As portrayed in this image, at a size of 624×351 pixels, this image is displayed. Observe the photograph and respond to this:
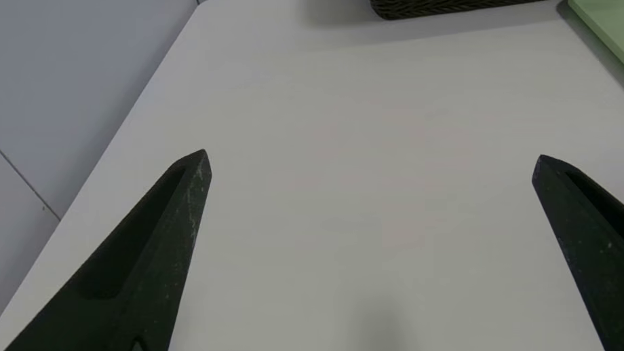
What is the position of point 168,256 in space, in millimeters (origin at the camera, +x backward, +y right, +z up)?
(-92, -30, -17)

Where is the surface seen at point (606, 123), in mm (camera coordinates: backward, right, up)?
(-284, 200, 35)

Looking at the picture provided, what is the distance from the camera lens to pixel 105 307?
74 millimetres

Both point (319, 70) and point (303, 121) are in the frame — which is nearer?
point (303, 121)

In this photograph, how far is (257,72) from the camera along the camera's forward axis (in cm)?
43.5

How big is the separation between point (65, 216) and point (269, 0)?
0.380 metres

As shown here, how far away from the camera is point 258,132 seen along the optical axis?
0.357 meters

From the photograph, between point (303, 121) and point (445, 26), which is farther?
point (445, 26)

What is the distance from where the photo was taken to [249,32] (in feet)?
1.672

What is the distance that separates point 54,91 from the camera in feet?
1.145

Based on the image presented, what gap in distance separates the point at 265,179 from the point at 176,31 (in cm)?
33.4

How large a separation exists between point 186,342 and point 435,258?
5.46 inches

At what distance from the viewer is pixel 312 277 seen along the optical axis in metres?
0.243

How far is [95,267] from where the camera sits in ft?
0.269

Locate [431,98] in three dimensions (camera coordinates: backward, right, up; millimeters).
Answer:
(-345, 96, 62)

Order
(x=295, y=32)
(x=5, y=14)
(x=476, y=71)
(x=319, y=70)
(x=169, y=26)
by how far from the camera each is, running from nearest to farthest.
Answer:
(x=5, y=14) < (x=476, y=71) < (x=319, y=70) < (x=295, y=32) < (x=169, y=26)

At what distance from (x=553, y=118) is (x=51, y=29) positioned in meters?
0.384

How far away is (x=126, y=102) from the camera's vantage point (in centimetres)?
44.4

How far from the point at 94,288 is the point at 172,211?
23 millimetres

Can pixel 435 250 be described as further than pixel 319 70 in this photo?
No

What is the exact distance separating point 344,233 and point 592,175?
155 mm

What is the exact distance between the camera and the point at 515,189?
25.8cm

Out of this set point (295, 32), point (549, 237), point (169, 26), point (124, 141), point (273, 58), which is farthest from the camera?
point (169, 26)
